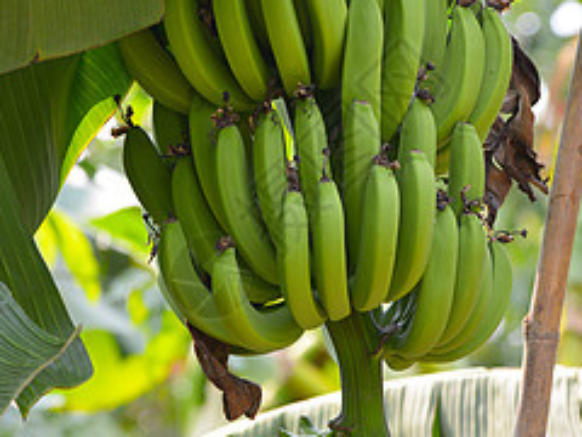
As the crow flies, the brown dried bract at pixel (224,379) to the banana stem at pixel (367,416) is thirteen centimetres.
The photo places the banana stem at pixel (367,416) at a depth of one hundred fifty-four centimetres.
